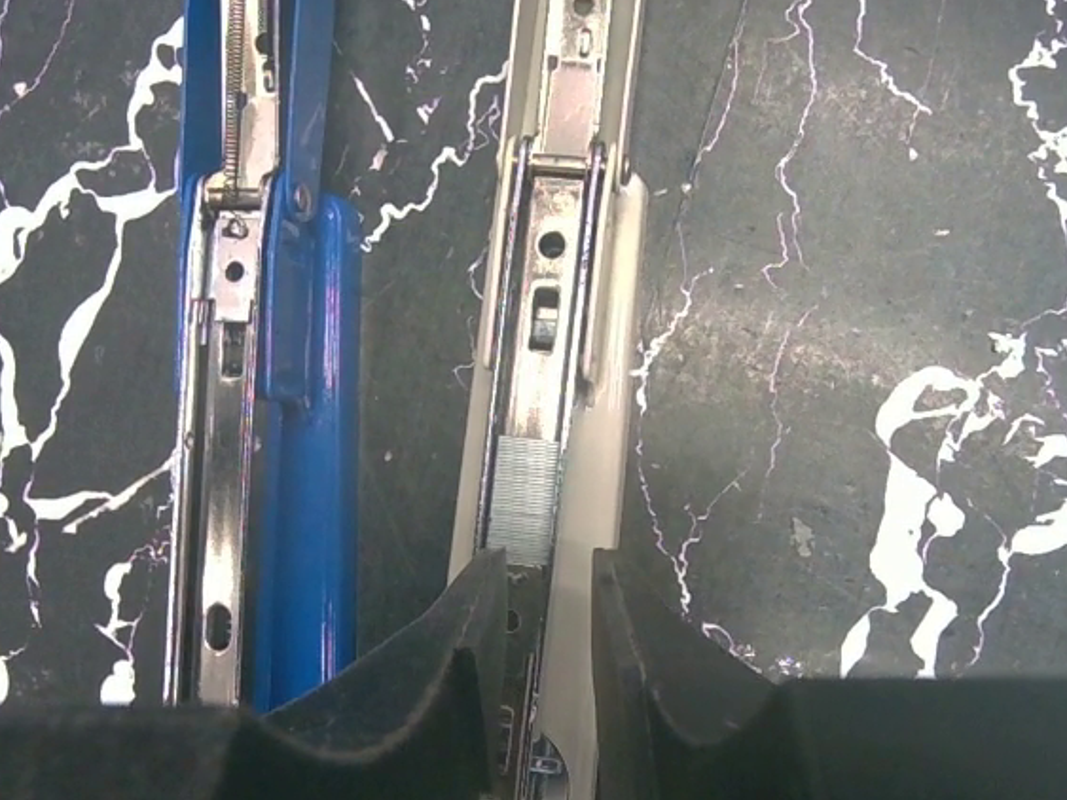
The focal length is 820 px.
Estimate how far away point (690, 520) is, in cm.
17.9
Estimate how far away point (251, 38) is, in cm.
16.9
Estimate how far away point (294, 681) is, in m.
0.17
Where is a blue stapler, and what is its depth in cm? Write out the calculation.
Pixel: (266, 378)
Endpoints: (177, 344), (355, 349)
Size in pixels = sqrt((355 - 177)^2 + (349 - 344)^2) = 178 px
Physical size ≈ 3.6 cm
Distance from the camera = focal length * physical size / size in pixels = 820 * 3.6 / 178 = 16.6 cm
